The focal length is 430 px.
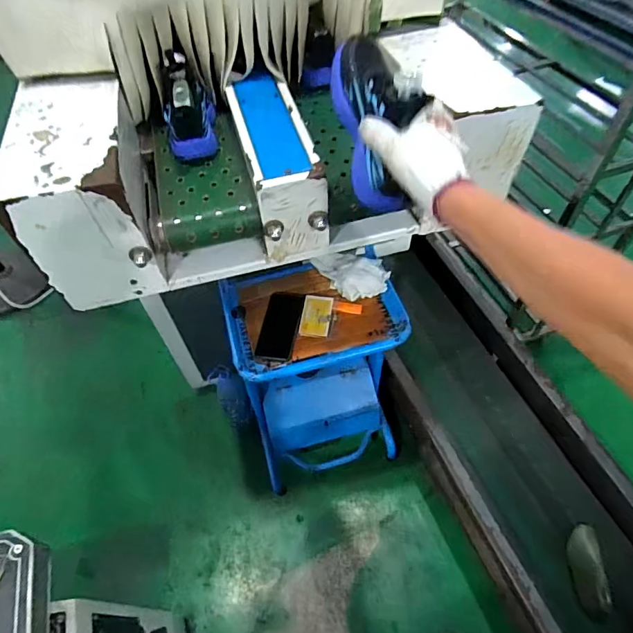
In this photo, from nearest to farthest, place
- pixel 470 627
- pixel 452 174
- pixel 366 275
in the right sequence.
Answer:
pixel 452 174 < pixel 366 275 < pixel 470 627

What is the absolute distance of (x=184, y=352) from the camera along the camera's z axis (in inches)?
49.05

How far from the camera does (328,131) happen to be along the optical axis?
0.73 meters

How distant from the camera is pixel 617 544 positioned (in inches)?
39.73

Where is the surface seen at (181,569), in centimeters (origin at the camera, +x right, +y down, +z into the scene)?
(-37.2, 69.6, 119.3)

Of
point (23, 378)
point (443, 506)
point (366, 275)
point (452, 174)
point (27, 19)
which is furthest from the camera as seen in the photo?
point (23, 378)

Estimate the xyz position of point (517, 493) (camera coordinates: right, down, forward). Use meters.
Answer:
(0.542, 0.477, 1.170)

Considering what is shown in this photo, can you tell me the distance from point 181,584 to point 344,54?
1.28m

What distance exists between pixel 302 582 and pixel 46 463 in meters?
0.89

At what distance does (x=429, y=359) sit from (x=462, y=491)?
1.463 feet

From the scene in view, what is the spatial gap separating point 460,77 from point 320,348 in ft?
1.70

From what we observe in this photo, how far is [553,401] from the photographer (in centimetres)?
121.1

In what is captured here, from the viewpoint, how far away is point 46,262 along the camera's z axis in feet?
1.92

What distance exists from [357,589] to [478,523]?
37.7cm

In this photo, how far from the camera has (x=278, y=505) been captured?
1.26 m

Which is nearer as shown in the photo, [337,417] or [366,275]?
[366,275]

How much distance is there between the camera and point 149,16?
25.79 inches

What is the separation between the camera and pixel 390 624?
3.629 ft

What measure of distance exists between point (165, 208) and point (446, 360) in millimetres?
1036

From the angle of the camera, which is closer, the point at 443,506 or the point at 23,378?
the point at 443,506

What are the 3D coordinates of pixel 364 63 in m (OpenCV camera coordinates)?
(0.055, -0.290, 0.496)

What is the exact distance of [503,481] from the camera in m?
1.20
